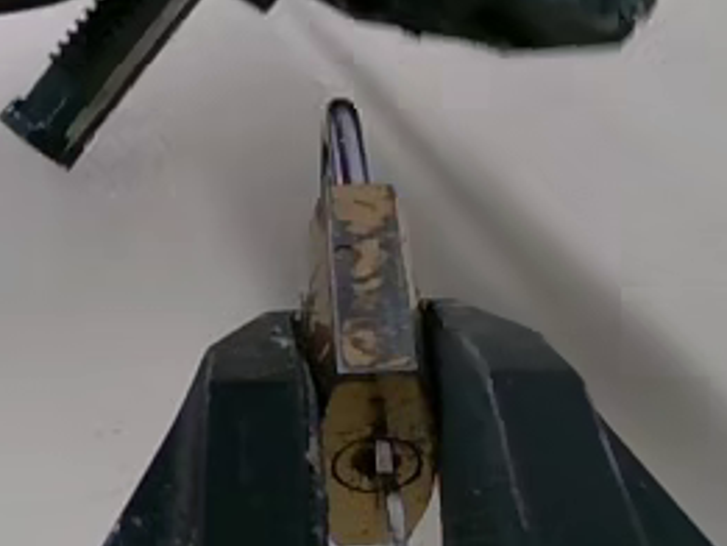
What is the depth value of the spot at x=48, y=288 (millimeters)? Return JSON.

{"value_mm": 280}

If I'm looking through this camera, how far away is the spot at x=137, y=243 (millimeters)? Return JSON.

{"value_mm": 285}

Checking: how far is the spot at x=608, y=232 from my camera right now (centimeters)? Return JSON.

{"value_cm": 26}

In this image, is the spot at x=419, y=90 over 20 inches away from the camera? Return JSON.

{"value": false}

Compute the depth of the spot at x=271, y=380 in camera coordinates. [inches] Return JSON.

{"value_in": 3}

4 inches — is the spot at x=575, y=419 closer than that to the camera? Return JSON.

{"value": true}

